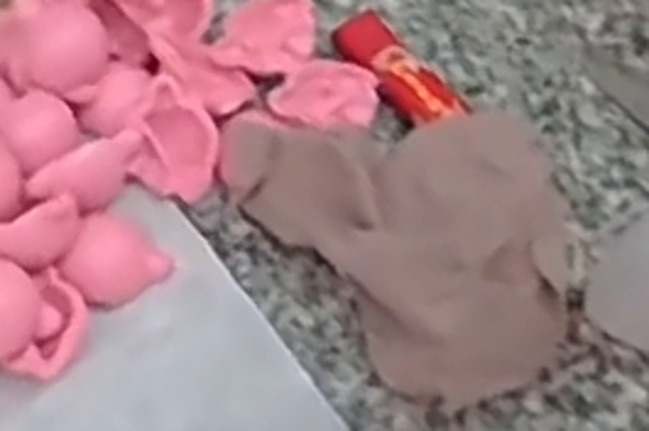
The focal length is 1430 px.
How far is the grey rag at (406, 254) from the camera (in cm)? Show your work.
Edge pixels: (230, 199), (563, 199)
Actual span ≈ 9.8 cm
Apparent span = 563 - 230 = 333 px
Distance from the camera = focal length · actual span / apparent span = 1430 · 9.8 / 333 = 42.1 cm
